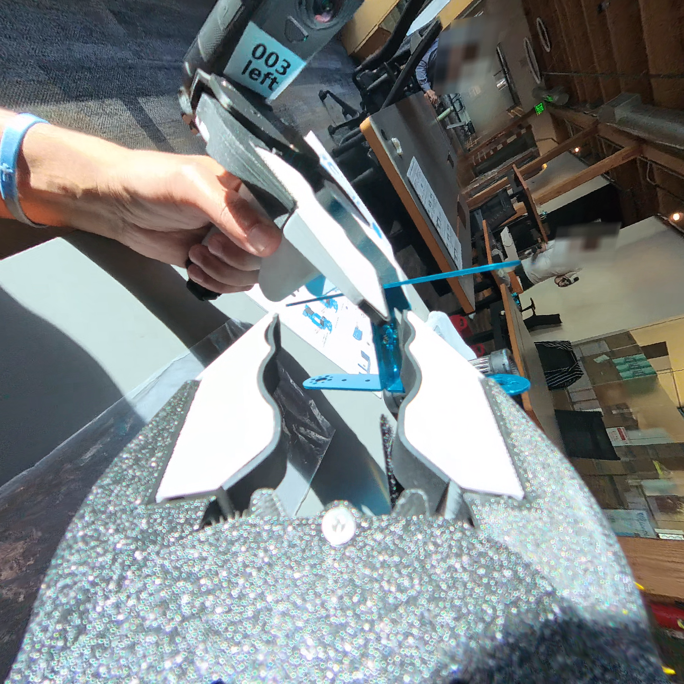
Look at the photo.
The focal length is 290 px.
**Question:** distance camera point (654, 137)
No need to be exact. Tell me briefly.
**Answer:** 14 feet from the camera.

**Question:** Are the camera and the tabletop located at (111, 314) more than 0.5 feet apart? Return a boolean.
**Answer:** True

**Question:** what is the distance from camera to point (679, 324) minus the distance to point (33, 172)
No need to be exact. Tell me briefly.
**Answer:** The gap is 12 feet.

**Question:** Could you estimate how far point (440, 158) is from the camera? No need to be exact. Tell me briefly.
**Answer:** 6 feet, roughly.

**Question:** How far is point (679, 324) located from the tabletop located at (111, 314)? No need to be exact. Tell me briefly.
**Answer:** 20 feet

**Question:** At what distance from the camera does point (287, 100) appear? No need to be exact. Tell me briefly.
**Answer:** Point (287, 100) sits about 7 feet away.

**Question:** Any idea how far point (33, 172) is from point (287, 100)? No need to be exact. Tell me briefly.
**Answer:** I'd say 8 feet.

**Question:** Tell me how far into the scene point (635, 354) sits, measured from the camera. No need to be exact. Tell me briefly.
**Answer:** Roughly 13 feet.

